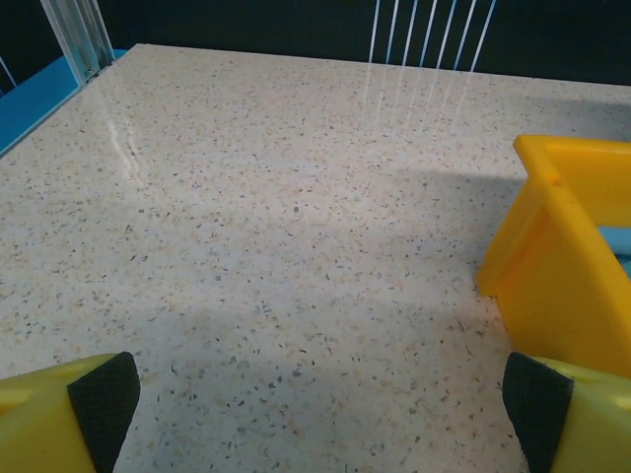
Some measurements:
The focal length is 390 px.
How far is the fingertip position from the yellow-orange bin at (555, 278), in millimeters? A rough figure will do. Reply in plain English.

roughly 108 mm

